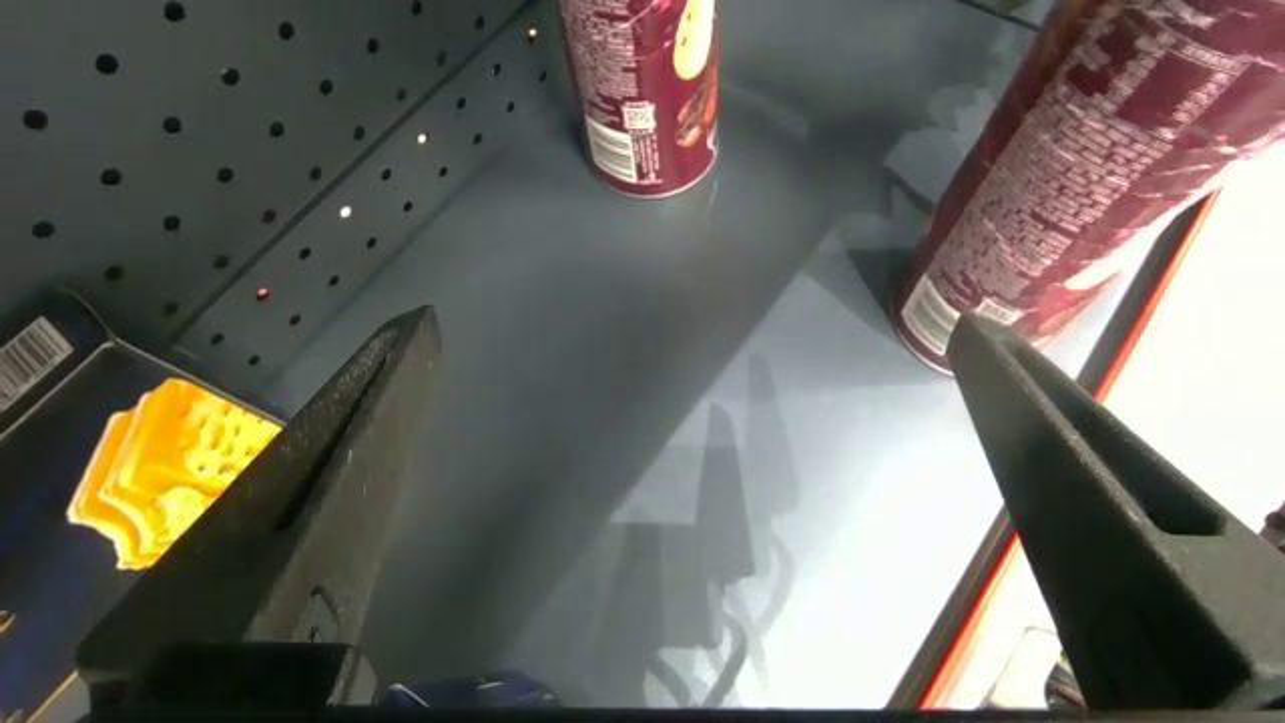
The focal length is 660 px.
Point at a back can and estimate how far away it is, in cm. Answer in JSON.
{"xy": [643, 91], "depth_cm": 25.7}
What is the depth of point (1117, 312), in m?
0.28
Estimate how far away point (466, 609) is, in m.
0.25
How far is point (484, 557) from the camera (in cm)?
25.7
